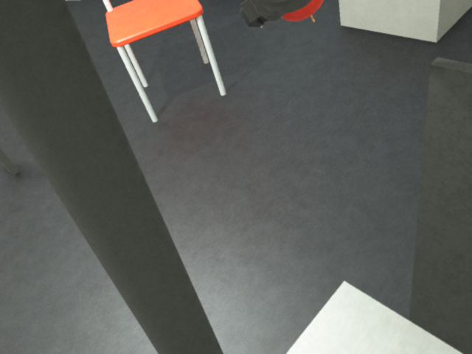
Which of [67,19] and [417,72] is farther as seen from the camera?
[417,72]

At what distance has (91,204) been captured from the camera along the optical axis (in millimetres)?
212

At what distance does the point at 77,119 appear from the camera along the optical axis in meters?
0.187

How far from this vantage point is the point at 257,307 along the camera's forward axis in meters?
1.328

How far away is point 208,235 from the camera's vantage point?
1.579 metres

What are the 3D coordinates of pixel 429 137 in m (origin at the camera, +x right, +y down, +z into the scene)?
(0.310, -0.063, 0.680)

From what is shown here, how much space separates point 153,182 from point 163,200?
131 mm

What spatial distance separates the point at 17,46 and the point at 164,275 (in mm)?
152

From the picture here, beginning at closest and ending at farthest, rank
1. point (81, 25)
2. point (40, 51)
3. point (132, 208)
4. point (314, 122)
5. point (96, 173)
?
point (40, 51)
point (96, 173)
point (132, 208)
point (314, 122)
point (81, 25)

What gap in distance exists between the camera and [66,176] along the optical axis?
0.658 ft

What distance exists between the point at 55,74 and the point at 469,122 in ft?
1.969

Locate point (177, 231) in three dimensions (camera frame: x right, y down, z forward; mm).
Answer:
(-225, 211, 1629)

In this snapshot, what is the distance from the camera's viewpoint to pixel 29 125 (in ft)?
0.601

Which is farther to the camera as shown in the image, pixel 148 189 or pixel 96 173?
pixel 148 189

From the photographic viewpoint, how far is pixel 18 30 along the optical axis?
16.0 cm

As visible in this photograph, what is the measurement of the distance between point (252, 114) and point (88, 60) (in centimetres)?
185.9

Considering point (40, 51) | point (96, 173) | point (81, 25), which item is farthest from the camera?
point (81, 25)

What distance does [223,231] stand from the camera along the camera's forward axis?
1.574m

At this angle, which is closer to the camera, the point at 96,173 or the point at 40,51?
the point at 40,51

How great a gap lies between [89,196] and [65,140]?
0.033 metres

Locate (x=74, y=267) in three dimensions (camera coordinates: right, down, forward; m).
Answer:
(-0.619, 0.347, 1.632)

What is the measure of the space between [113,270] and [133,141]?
1.930 m

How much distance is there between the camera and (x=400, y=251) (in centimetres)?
134.4
